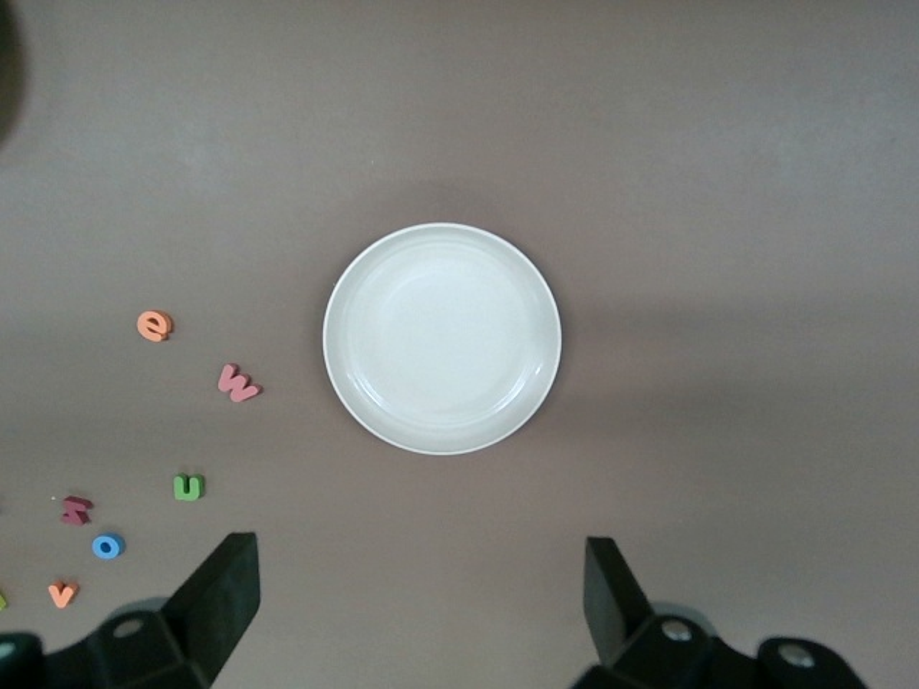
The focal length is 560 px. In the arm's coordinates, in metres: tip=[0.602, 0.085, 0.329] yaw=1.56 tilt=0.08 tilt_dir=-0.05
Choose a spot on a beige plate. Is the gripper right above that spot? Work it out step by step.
Beige plate: at (442, 338)
Going straight down, the gripper lands at: (447, 342)
Error right in the image ≈ -0.004 m
Error up in the image ≈ 0.004 m
Image right, in the arm's axes = (cos(yaw), sin(yaw)) = (cos(1.56), sin(1.56)) = (0.011, 1.000)
Image up, in the arm's axes = (-sin(yaw), cos(yaw)) = (-1.000, 0.011)
Move = error right × image right + error up × image up = -0.004 × (0.011, 1.000) + 0.004 × (-1.000, 0.011) = (-0.004, -0.004) m
New position = tip + move = (0.602, 0.085) + (-0.004, -0.004) = (0.598, 0.081) m
Length of the move = √((-0.004)² + (-0.004)²) = 0.006 m
Lined up (within 0.02 m)? 0.006 < 0.02, so yes
